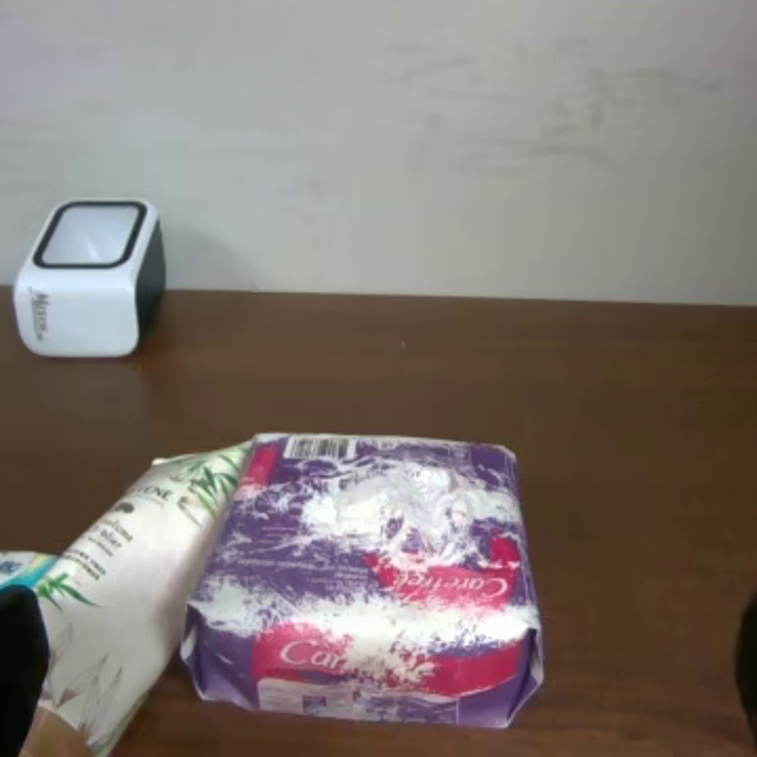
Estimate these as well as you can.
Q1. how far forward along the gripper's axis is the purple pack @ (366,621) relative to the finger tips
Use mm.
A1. around 110 millimetres

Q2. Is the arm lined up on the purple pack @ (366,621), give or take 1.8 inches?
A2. no

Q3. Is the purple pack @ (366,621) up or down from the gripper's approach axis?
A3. down

